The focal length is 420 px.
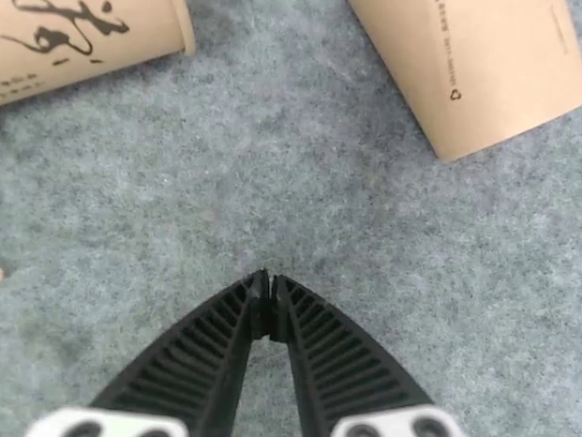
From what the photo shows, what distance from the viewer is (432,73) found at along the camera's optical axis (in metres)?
0.139

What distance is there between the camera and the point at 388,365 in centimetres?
9.1

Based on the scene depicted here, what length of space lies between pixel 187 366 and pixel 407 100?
0.122 metres

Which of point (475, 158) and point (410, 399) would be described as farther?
point (475, 158)

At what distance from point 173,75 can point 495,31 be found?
11.0cm

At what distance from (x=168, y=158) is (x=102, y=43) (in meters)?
0.046

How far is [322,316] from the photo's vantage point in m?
0.110

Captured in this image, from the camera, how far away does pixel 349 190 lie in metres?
0.166

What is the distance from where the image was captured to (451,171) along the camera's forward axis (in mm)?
177

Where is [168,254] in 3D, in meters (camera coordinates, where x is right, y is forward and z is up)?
(-0.043, 0.148, -0.013)

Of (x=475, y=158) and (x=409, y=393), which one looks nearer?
(x=409, y=393)

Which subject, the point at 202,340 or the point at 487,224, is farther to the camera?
the point at 487,224

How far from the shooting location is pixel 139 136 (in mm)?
153

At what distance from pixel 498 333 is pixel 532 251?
0.124 ft

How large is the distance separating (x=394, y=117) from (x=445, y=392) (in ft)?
0.355

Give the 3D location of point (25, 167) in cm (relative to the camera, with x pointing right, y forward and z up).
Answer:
(-8.9, 14.4, 1.7)

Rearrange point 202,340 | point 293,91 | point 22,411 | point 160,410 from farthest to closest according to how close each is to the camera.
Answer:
point 293,91 → point 22,411 → point 202,340 → point 160,410

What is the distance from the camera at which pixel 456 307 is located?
16.7 cm

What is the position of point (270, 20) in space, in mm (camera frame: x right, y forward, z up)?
(-8, 172, 80)

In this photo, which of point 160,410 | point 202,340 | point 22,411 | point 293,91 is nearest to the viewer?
point 160,410

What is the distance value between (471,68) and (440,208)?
0.194ft

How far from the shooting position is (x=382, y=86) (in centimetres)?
17.7

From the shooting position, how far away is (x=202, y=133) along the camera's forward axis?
0.158 meters
